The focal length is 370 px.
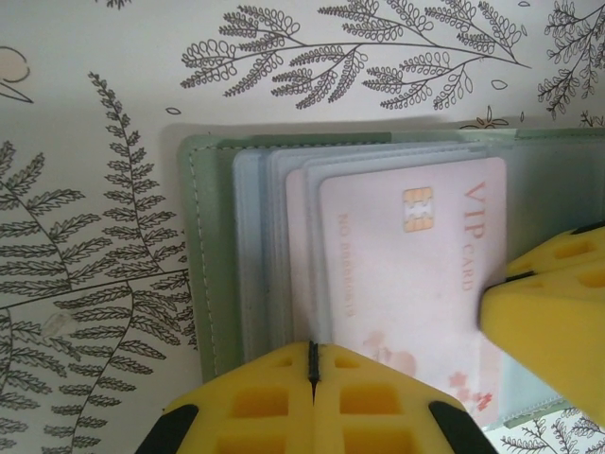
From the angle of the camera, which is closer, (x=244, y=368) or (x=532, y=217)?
(x=244, y=368)

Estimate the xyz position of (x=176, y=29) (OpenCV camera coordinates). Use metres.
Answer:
(-0.031, -0.047, 0.087)

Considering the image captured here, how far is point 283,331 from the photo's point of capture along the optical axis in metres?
0.093

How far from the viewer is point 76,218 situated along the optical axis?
0.276 ft

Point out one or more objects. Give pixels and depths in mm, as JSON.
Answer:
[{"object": "top credit card", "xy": [406, 284], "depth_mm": 98}]

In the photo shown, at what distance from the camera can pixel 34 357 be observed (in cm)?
8.5

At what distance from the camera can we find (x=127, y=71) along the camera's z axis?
8.4cm

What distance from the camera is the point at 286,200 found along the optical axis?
8.5 centimetres

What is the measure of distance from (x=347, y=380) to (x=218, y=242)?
0.046 m

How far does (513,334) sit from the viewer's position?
9.9 centimetres

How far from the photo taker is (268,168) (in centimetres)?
8.5

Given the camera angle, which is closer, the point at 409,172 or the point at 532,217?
the point at 409,172

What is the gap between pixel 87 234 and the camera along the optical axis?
3.36 inches

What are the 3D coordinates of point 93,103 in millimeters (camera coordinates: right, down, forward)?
(-48, -28, 83)

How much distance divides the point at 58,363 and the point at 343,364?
0.221ft

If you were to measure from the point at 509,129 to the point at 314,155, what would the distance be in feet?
0.253
